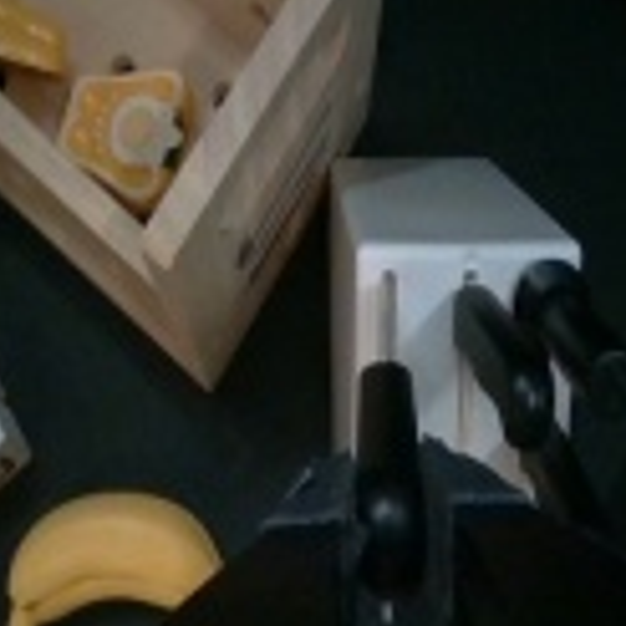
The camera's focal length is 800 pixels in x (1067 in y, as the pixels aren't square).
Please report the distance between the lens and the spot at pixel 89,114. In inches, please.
14.5 inches
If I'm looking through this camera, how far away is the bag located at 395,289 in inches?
not in frame
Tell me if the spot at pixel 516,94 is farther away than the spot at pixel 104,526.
yes
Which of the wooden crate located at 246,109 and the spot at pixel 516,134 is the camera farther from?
the spot at pixel 516,134
